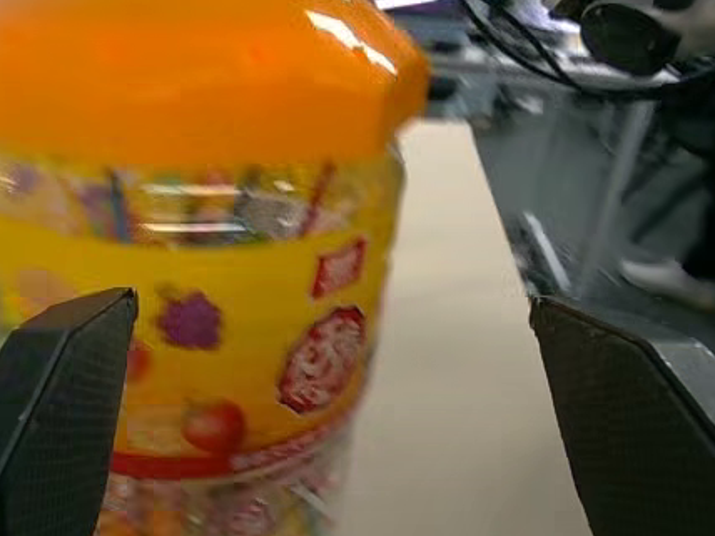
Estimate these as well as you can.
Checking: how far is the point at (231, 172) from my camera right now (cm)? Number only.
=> 14.5
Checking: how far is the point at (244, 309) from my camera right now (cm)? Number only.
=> 15.7
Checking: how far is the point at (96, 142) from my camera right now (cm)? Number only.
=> 13.4
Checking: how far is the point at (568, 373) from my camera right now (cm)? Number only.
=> 9.5
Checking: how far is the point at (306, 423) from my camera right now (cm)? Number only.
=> 18.5
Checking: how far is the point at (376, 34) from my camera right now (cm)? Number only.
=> 16.2
